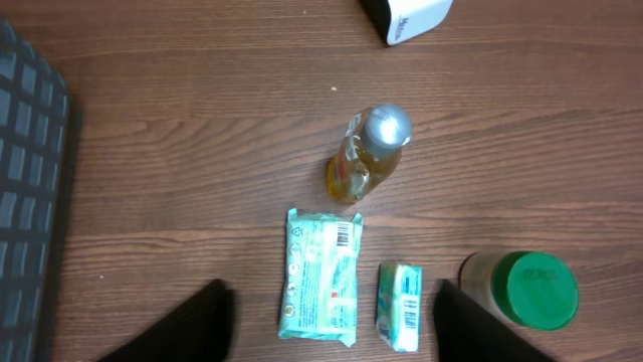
Comparing how far the point at 598,120 and the point at 281,232 are from the camera, the nearer is the point at 281,232.
From the viewpoint of this photo, the point at 22,196 is 26 cm away.
Seen from the camera, the point at 527,160 lies at a depth of 39 cm.
The depth of the point at 137,130 is 36 cm.
Along the camera's viewing axis, the point at 165,41 is 39 cm out.
The depth at the point at 176,258 is 34 cm.
